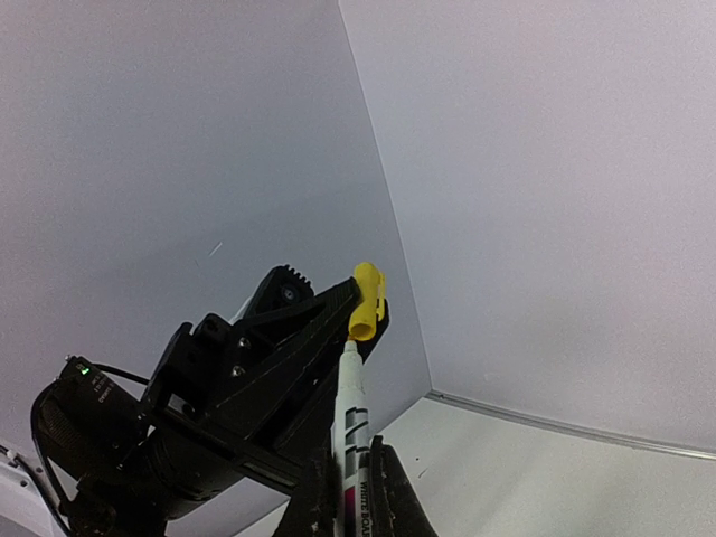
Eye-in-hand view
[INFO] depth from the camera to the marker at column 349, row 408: 10.6 cm
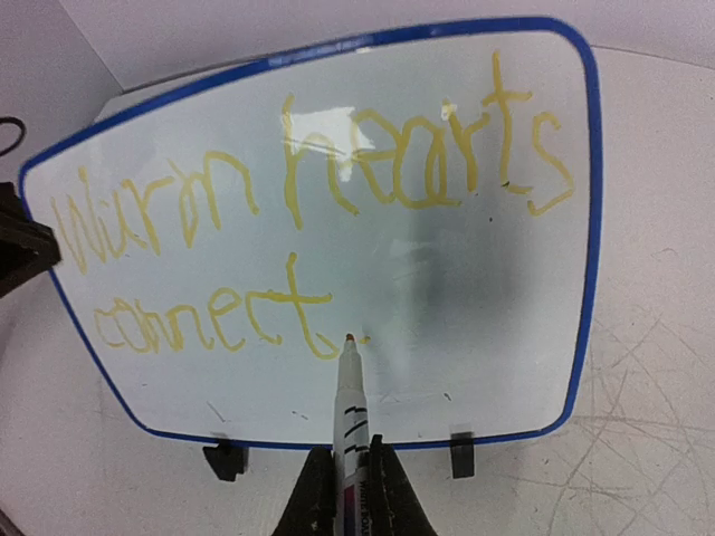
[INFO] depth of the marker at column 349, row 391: 11.0 cm
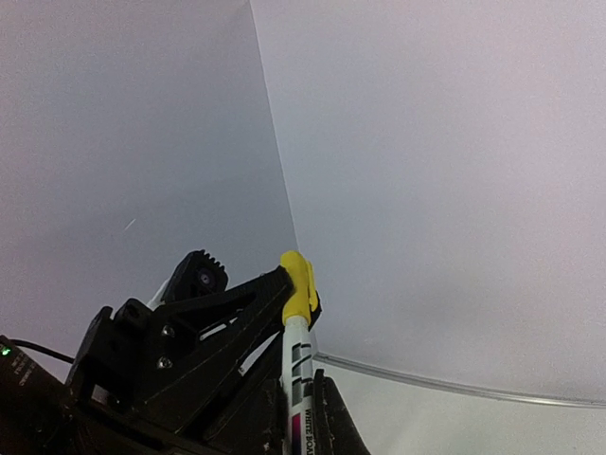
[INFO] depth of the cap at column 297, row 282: 14.0 cm
